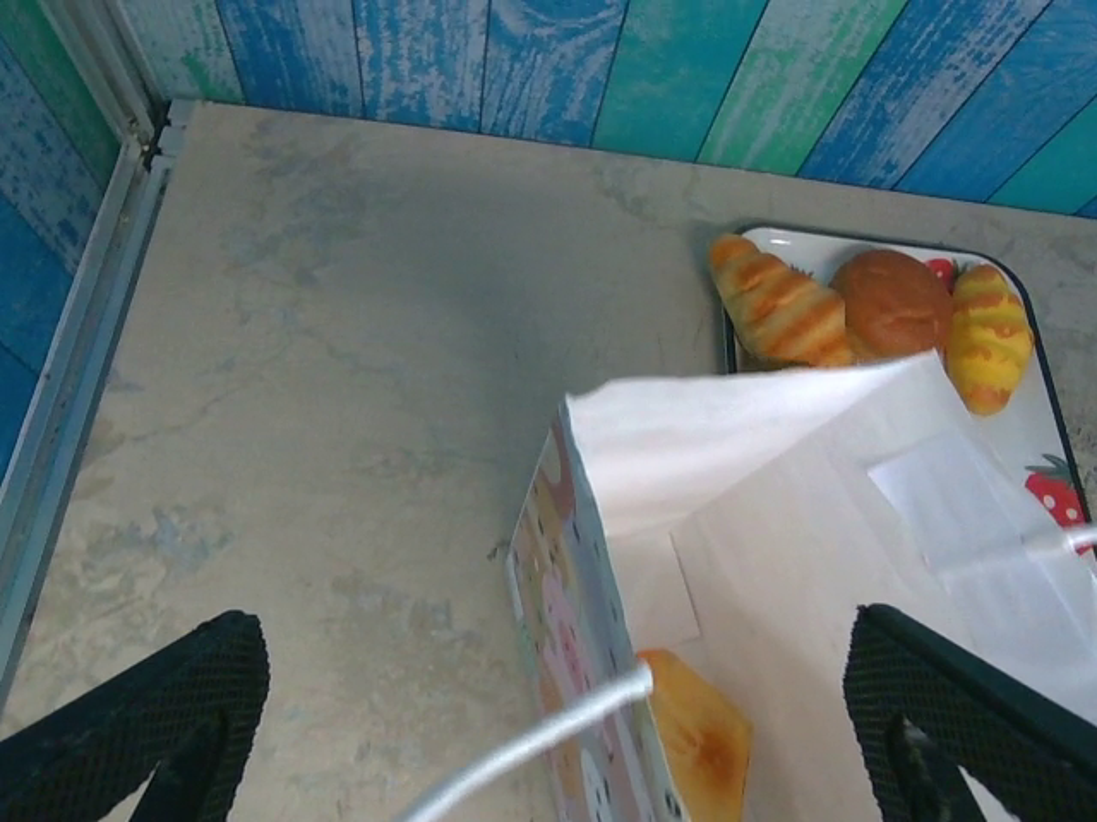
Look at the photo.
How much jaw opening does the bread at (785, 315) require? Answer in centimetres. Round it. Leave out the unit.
6
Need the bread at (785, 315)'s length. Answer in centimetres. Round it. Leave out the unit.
12
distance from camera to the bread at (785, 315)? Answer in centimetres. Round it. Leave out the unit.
46
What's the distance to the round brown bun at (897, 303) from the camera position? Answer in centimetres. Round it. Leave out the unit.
48
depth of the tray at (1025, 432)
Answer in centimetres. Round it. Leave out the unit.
51
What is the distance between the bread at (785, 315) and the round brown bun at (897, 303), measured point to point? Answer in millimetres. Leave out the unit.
93
